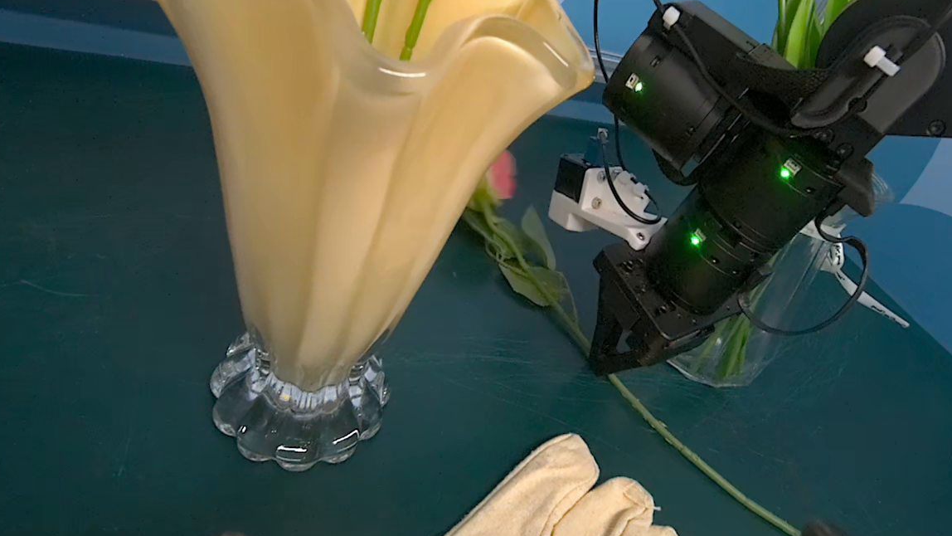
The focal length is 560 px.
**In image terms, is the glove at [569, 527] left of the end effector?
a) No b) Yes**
a

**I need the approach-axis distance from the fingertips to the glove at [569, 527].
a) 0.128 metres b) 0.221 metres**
a

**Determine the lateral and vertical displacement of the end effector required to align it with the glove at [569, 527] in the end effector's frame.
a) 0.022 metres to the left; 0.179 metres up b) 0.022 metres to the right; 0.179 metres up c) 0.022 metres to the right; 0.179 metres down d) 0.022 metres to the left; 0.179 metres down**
c

